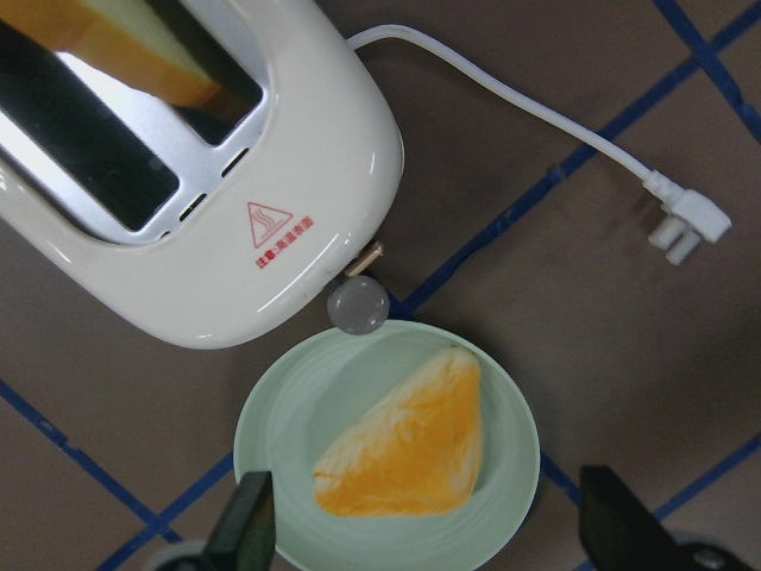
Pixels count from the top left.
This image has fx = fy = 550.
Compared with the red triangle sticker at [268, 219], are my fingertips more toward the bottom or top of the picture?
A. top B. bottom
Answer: B.
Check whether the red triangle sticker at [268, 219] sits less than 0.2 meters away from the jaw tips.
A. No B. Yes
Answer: B.
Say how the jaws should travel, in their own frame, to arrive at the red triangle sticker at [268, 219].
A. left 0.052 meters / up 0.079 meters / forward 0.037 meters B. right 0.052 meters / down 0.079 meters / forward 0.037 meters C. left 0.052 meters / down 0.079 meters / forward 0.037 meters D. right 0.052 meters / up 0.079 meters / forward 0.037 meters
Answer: A.
